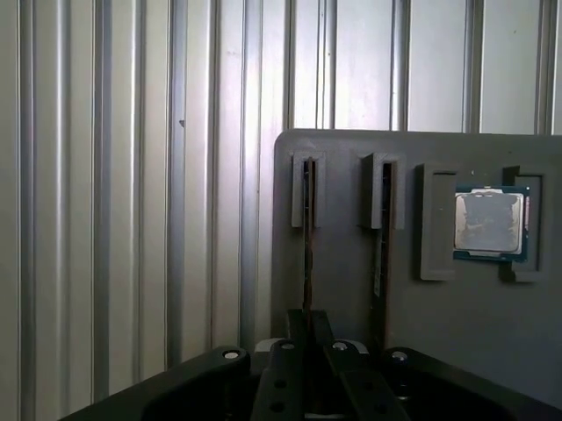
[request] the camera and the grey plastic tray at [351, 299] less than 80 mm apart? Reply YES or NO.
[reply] NO
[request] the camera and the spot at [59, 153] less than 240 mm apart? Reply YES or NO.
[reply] YES
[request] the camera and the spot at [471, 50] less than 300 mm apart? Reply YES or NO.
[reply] YES
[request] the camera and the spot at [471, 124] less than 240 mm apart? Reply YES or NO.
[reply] YES
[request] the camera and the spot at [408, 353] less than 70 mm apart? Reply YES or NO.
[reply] NO
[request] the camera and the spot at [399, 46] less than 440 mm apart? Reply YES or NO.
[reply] YES
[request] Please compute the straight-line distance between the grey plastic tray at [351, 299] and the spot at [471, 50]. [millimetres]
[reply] 148 mm
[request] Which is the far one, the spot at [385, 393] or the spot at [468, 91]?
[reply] The spot at [468, 91]
